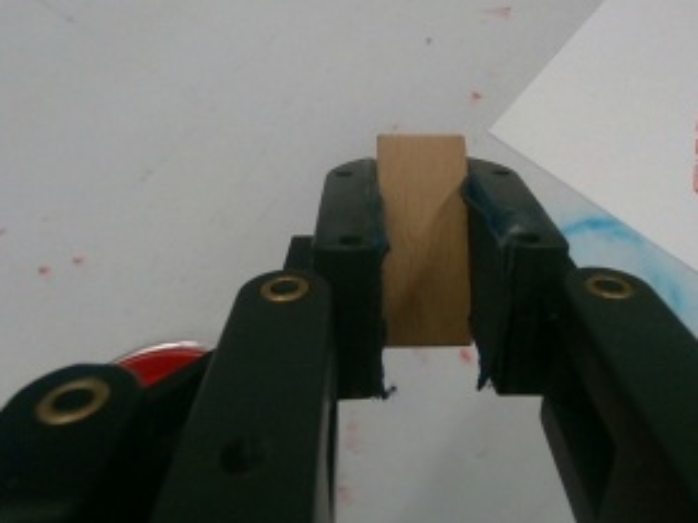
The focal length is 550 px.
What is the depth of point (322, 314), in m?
0.07
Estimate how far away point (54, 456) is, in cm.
5.3
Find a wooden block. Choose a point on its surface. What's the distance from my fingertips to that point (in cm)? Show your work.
Where the fingertips would meet: at (414, 219), depth ≈ 10.8 cm
Wooden block: at (421, 160), depth ≈ 10.4 cm
Ahead = object depth - fingertip depth = 10.4 - 10.8 = -0.4 cm
Right of the fingertips ≈ 0.1 cm
Down from the fingertips ≈ -1.1 cm
Straight-line distance = √(ahead² + right² + down²) = √((-0.4)² + 0.1² + (-1.1)²) = 1.2 cm
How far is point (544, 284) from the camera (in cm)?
8.3
